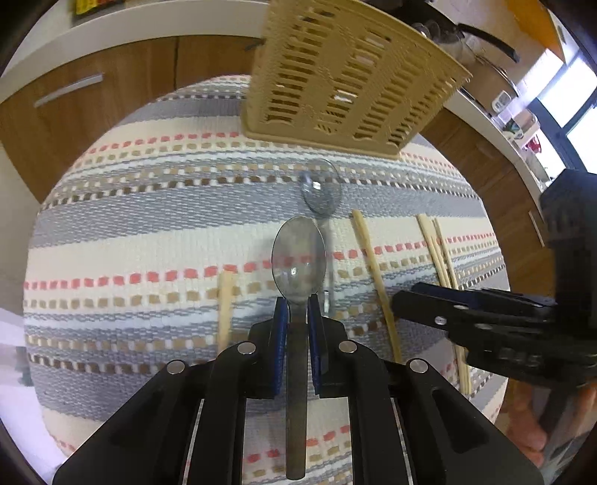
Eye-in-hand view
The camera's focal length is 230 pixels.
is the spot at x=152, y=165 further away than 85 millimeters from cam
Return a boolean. true
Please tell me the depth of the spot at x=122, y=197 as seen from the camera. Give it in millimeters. 132 millimeters or so.
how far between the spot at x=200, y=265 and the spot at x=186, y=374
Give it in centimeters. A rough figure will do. That's roughly 8 centimeters.
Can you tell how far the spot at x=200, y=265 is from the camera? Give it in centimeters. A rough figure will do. I'd estimate 14 centimeters.
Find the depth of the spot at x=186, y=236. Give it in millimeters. Its depth is about 139 millimeters.
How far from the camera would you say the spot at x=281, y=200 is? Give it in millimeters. Estimated at 172 millimeters.
